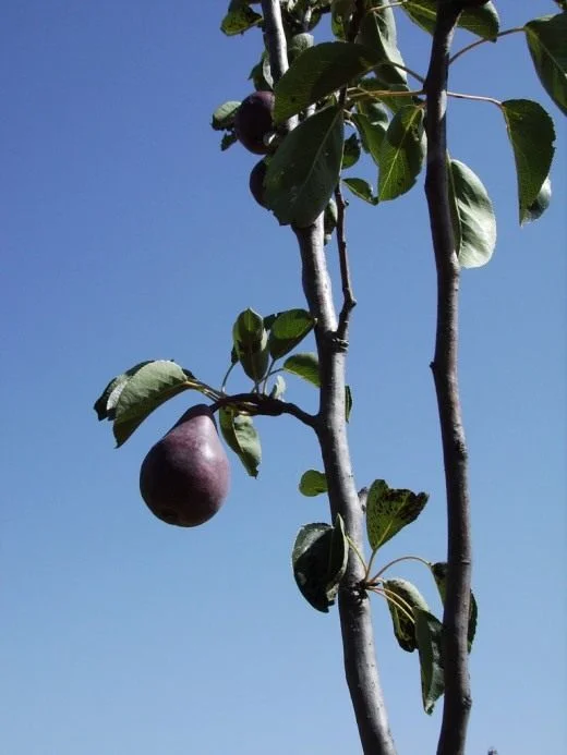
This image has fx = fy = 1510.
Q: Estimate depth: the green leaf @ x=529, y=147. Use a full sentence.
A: The green leaf @ x=529, y=147 lies at roughly 969 millimeters from the camera.
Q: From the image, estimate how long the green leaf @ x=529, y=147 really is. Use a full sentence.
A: Measured along its longest side, the green leaf @ x=529, y=147 is about 77 millimeters.
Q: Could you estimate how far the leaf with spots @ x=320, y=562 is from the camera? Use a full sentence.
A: The estimated depth of the leaf with spots @ x=320, y=562 from the camera is 911 millimeters.
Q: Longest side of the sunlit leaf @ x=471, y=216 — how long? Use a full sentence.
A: From one end to the other, the sunlit leaf @ x=471, y=216 is roughly 76 millimeters.
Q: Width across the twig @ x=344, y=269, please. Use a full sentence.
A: The estimated width of the twig @ x=344, y=269 is 6 millimeters.
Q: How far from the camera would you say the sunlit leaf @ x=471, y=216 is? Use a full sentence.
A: The sunlit leaf @ x=471, y=216 lies at roughly 1089 millimeters from the camera.
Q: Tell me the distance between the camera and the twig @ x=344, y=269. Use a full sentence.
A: In camera coordinates, the twig @ x=344, y=269 has a depth of 1001 millimeters.
